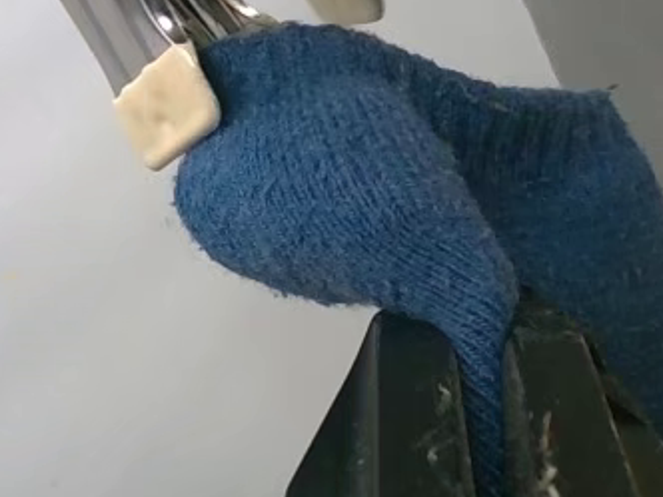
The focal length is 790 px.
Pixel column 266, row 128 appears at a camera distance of 9.1 cm.
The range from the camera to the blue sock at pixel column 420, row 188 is 8.3 cm.
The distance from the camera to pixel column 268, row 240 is 8.8 cm.
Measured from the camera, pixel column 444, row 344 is 7.5 cm away.
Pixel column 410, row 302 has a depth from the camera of 8.0 cm.
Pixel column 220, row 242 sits 9.4 cm from the camera.
